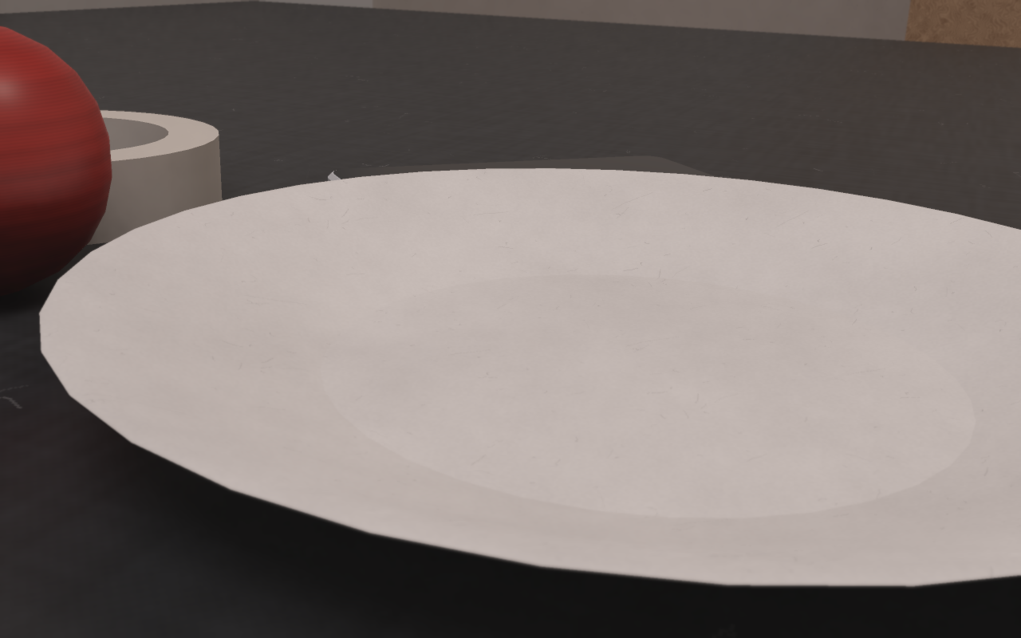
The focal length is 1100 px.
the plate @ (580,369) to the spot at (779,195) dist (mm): 121
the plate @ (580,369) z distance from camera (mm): 230
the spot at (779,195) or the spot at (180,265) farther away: spot at (779,195)
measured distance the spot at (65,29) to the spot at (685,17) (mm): 3075
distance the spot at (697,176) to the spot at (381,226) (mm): 100
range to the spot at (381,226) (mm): 297
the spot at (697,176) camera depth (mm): 334
